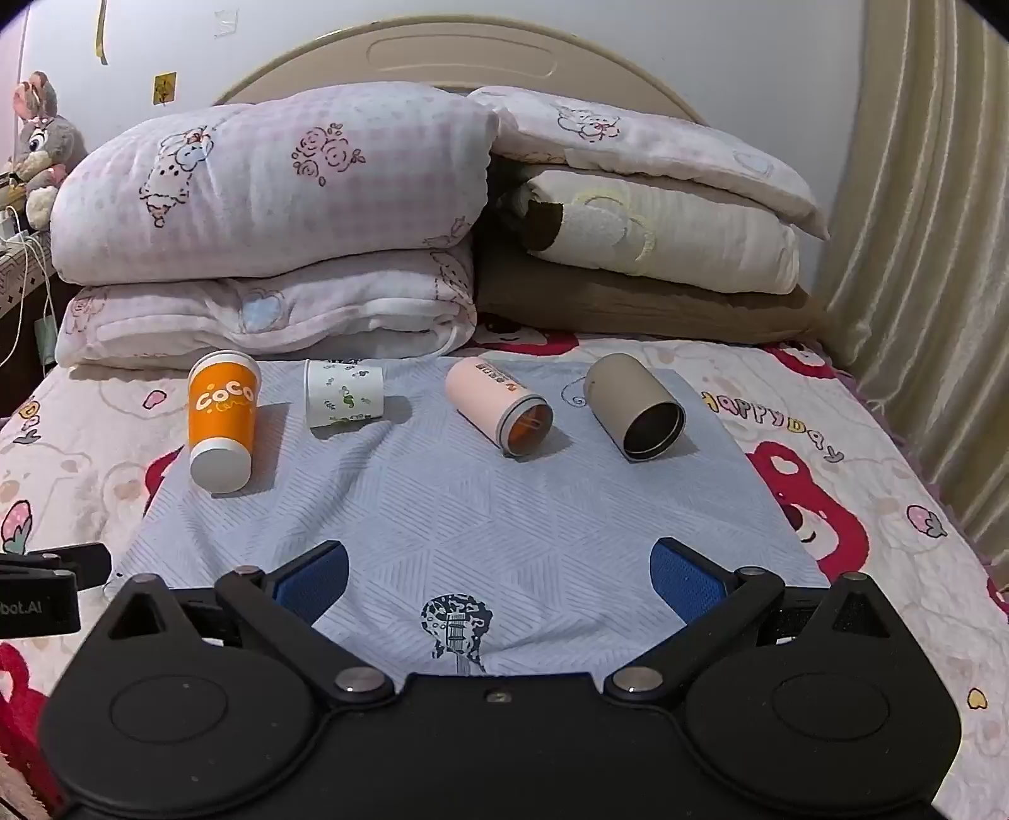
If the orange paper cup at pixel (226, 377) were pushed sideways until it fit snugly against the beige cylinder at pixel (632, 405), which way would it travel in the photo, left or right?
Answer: right
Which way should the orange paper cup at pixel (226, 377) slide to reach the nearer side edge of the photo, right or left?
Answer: left
